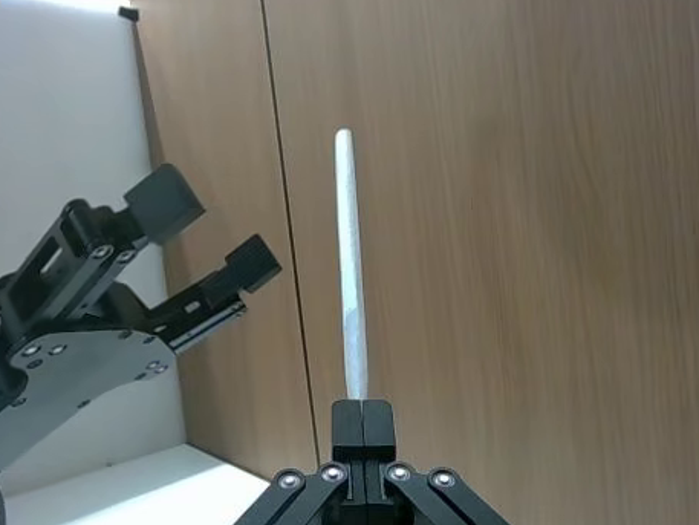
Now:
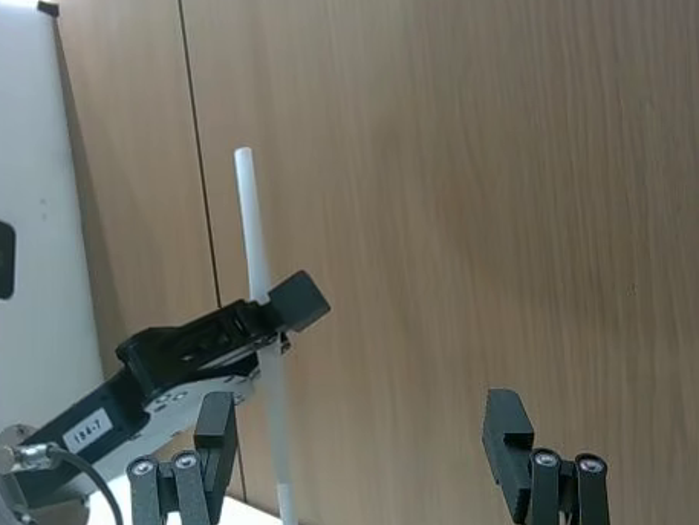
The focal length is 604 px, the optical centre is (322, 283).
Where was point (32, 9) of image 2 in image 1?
[112, 15]
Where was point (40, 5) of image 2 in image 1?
[121, 10]
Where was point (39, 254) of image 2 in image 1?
hidden
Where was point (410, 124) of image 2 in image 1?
[512, 128]
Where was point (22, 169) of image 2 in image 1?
[102, 172]
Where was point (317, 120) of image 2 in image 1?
[408, 123]
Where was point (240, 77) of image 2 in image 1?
[326, 80]
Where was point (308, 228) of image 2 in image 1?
[395, 234]
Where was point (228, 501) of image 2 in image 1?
hidden
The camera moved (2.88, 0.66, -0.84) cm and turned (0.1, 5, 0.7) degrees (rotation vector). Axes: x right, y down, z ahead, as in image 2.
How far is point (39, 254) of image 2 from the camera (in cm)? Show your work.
In image 1: hidden, so can't triangulate
Depth by eye ≈ 84.1 cm
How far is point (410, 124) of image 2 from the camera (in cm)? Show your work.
In image 1: (512, 128)
Lens distortion: small
With the camera's turn undone = (512, 128) rotated by (-0.1, -5, -0.7) degrees = (454, 131)
Shift in x = 454 - 410 = 44 px
Pixels from centre = 454 - 322 = 132 px
Depth = (focal length × move right - pixels from centre × move ahead) / shift = (604 × 2.88 - 132 × (-0.84)) / 44 = (1739.52 - (-110.88)) / 44 = 1850.4 / 44 = 42.1 cm
